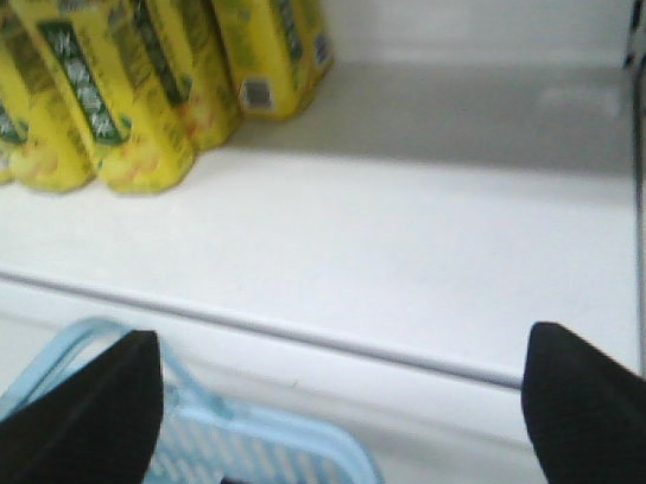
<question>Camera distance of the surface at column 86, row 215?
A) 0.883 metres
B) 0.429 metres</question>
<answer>B</answer>
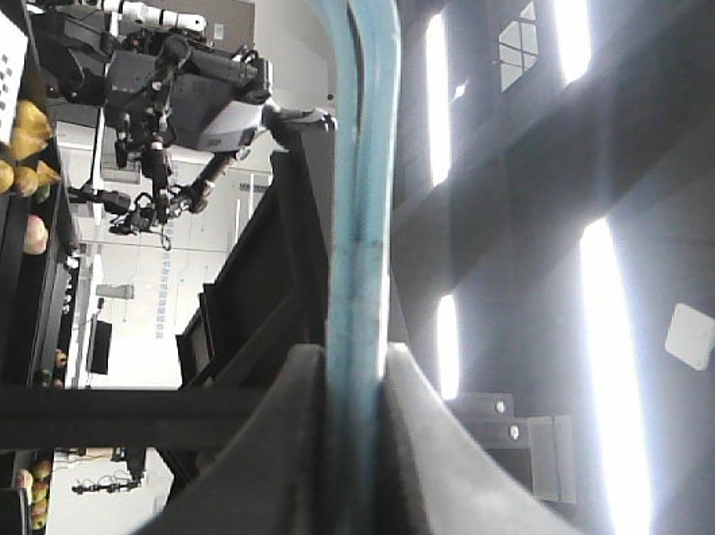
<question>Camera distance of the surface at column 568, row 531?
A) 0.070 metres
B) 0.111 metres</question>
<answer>A</answer>
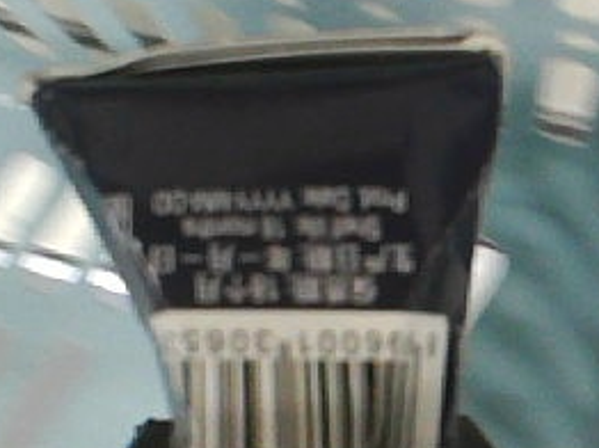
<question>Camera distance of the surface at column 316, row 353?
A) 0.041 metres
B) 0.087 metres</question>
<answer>B</answer>
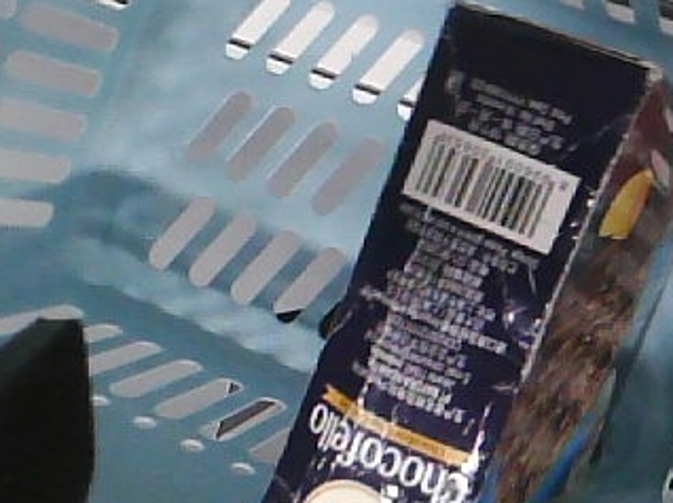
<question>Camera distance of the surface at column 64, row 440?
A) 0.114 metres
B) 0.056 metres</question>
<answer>A</answer>
